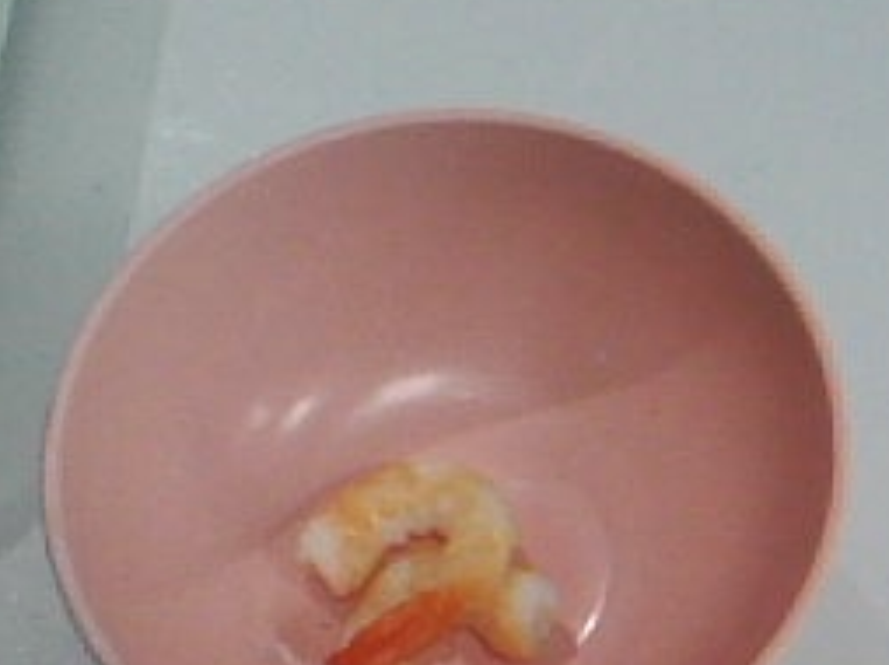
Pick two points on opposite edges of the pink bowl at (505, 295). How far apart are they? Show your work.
True span ≈ 13.2 cm
Opposite edges: (47, 469), (841, 469)
Apparent span = 841 - 47 = 794 px
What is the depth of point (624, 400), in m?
0.336
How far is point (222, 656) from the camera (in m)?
0.311
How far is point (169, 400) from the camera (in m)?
0.313
